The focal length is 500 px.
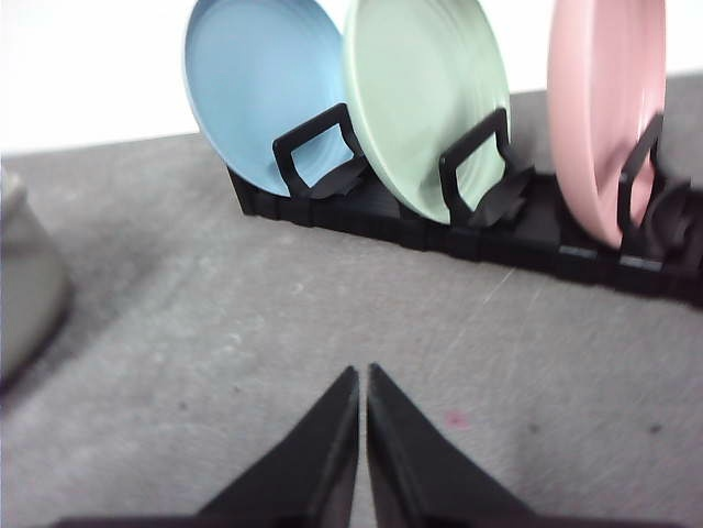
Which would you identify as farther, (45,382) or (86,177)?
(86,177)

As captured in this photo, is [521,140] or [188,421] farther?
[521,140]

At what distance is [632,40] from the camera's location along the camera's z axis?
1.158 ft

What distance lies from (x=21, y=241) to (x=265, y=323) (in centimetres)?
16.3

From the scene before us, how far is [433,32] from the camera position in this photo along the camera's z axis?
0.394m

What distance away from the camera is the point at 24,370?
1.150ft

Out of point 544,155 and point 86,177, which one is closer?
point 544,155

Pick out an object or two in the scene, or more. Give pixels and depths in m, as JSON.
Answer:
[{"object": "green plate", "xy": [423, 106], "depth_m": 0.387}]

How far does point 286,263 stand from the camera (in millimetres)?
409

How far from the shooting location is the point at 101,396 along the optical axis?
1.028 ft

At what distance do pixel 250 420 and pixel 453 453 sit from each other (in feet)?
0.700

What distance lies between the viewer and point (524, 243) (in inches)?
13.16

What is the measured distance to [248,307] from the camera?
1.204ft

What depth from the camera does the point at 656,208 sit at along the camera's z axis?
335 mm

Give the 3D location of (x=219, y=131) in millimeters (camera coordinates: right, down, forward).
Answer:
(-119, -110, 419)

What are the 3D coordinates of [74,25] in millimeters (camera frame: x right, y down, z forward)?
(-421, -347, 731)

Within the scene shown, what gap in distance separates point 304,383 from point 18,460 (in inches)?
6.57

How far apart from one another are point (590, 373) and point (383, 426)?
207 mm
